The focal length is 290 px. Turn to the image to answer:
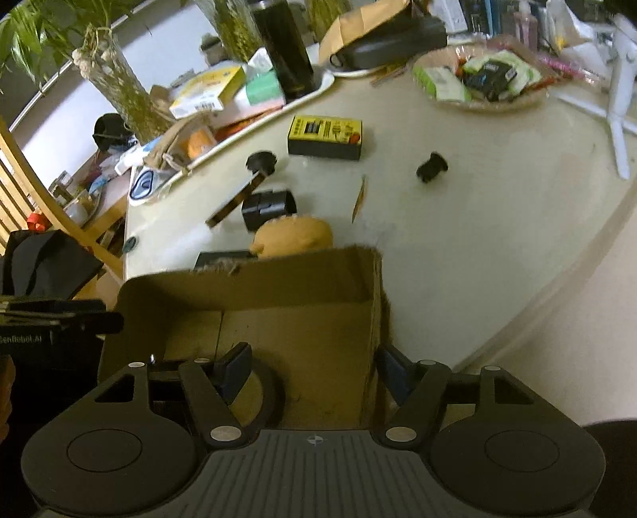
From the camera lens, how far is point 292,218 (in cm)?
25.4

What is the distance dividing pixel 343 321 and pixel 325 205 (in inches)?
5.41

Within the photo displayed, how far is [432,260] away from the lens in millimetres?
244

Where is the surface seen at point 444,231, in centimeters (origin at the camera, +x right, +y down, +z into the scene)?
(11.9, -4.1, 25.4)

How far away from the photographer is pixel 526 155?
0.264 meters

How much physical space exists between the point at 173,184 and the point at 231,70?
22.6cm

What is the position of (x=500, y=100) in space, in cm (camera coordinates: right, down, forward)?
(26.1, -24.9, 30.5)

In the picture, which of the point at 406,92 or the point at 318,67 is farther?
the point at 318,67

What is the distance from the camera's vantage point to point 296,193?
33.8cm

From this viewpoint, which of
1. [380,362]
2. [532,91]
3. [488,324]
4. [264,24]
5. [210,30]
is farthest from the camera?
[210,30]

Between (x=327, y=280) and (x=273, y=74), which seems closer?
(x=327, y=280)

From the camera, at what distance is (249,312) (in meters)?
0.267

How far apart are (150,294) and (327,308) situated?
6.81 inches

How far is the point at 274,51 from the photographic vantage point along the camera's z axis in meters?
0.392

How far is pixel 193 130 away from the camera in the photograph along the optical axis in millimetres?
399

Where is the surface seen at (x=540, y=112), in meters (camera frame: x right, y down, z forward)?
(0.330, -0.240, 0.290)

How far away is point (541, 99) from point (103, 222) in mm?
1093

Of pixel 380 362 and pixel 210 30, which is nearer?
pixel 380 362

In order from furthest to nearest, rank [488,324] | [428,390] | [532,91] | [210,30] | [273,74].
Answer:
[210,30] → [273,74] → [532,91] → [488,324] → [428,390]

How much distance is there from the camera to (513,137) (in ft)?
0.929

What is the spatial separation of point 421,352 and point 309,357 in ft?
0.283

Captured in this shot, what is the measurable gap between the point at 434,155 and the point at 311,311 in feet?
0.661

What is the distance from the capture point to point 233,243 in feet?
1.080
